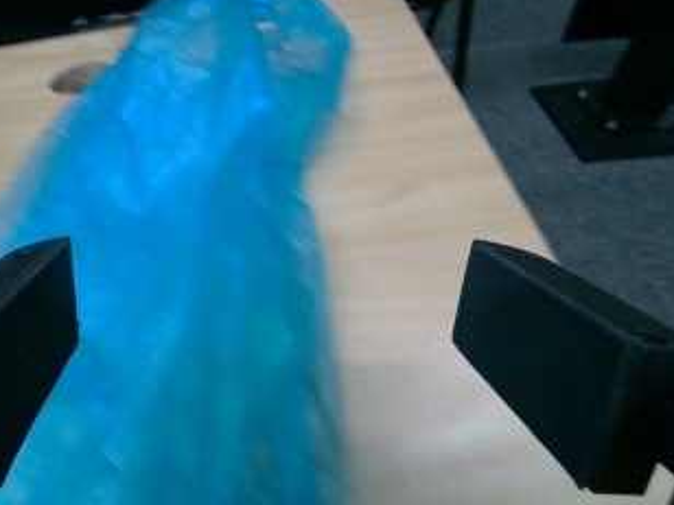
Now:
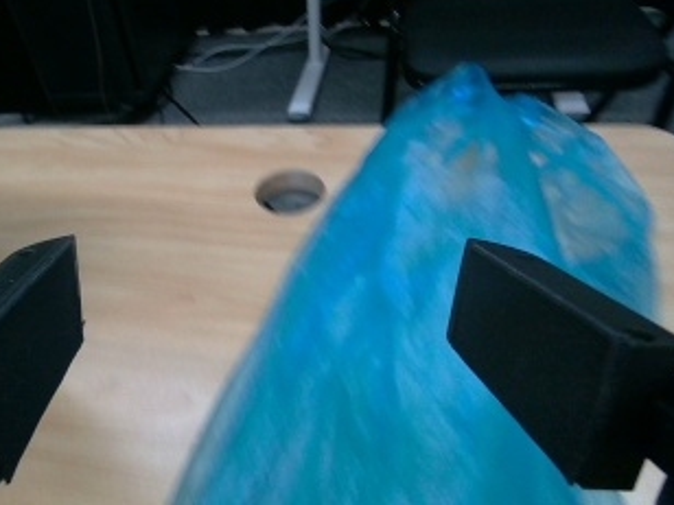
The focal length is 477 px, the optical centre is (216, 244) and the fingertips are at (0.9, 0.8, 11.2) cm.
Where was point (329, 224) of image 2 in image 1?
[92, 95]
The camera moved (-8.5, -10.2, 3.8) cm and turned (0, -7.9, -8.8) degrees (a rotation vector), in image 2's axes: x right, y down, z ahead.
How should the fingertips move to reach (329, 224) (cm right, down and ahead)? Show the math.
Match in image 1: (92, 95)
Lens distortion: small
With the camera's turn undone = (92, 95) rotated by (0, 7.9, 8.8) degrees = (183, 86)
Disparity in x = 183 − 329 = -146 px
Pixels from centre = 183 − 216 = -33 px
Depth = (focal length × move right − pixels from centre × move ahead) / disparity = (477 × (-8.5) − (-33) × 3.8) / (-146) = (-4054.5 − (-125.4)) / (-146) = -3929.1 / (-146) = 26.9 cm
Right of the camera = (x − centre x) × depth / focal length = (329 − 216) × 26.9 / 477 = 6.4 cm
Down from the camera = (y − centre y) × depth / focal length = (224 − 244) × 26.9 / 477 = -1.1 cm
Offset = (right, down, depth) − fingertips = (6.4, -1.1, 26.9) − (0.9, 0.8, 11.2) = (5.5, -1.9, 15.7) cm
Between the fingers? no
